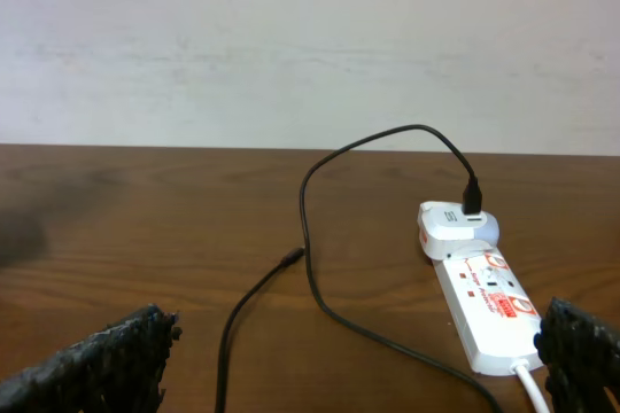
How much farther forward along the approach axis is the white adapter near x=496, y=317 than the fingertips? No need to be exact.
=> Counting only the direction the gripper points, the white adapter is ahead of the jaw tips by 150 millimetres.
How far left or right of the fingertips is the white adapter? No need to be exact.
=> The lateral offset of the white adapter from the gripper fingertips is 113 millimetres right.
